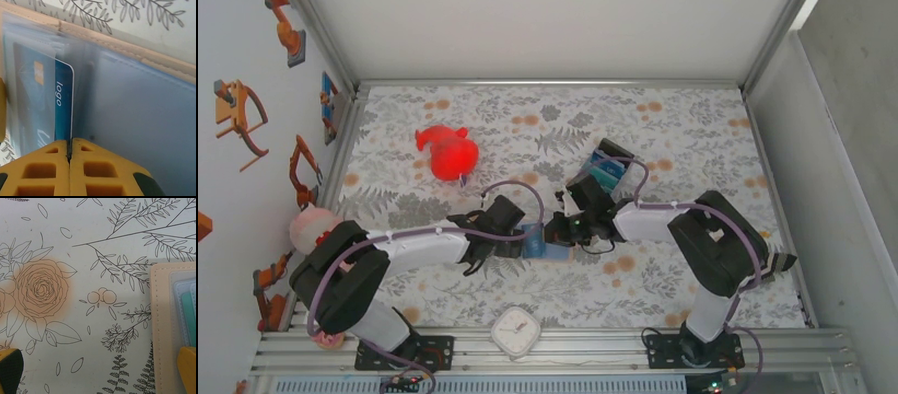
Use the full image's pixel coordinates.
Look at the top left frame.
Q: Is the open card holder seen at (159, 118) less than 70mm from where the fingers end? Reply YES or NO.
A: YES
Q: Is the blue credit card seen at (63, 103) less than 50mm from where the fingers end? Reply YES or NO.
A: YES
